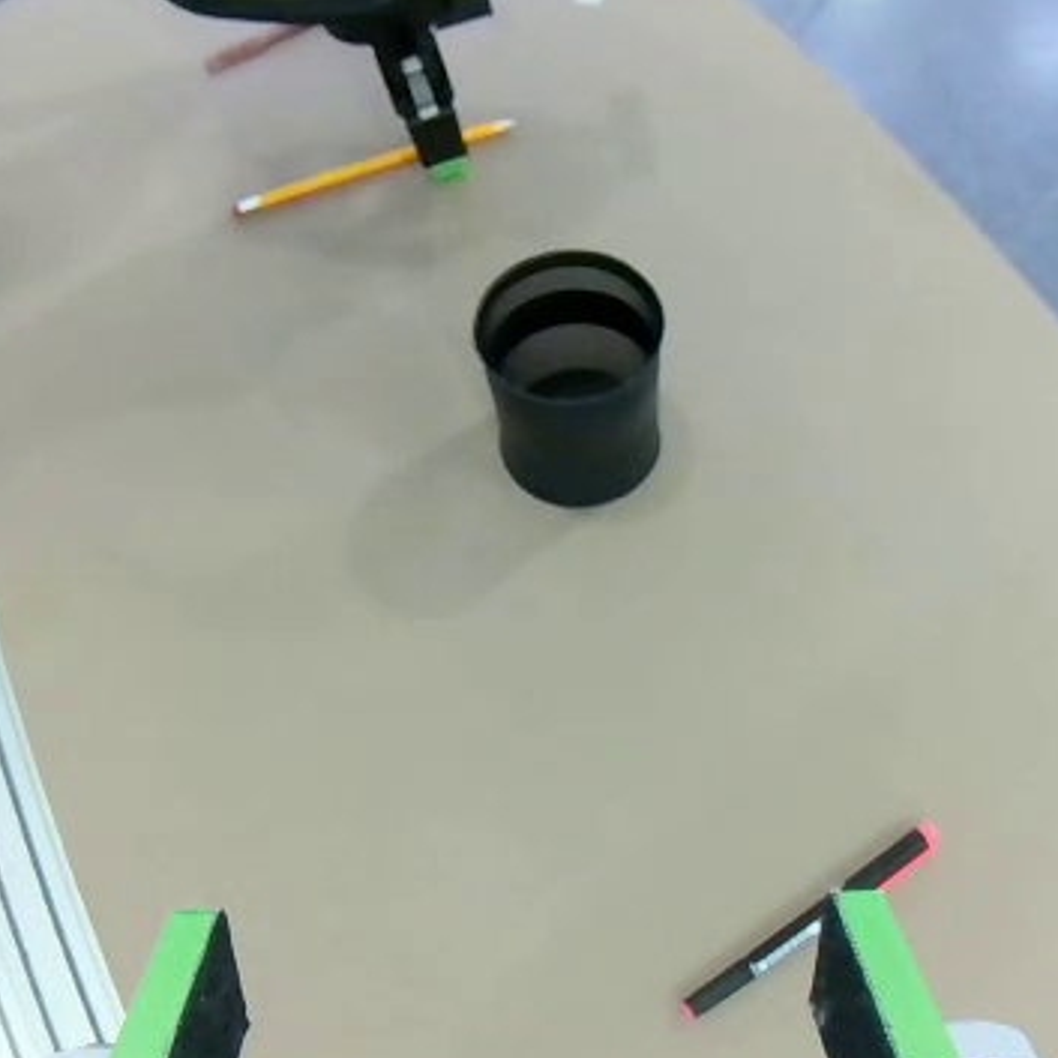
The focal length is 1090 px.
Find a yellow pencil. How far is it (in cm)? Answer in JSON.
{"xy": [385, 166], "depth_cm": 63.0}
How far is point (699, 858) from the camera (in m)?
0.466
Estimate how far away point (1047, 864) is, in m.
0.445
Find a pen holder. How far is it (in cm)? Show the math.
Pixel: (573, 322)
Endpoints: (569, 253), (569, 505)
Apparent span = 505 - 253 = 252 px
Physical span ≈ 12.0 cm
Depth = focal length · physical span / apparent span = 1090 · 12.0 / 252 = 51.9 cm
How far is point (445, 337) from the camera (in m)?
0.581
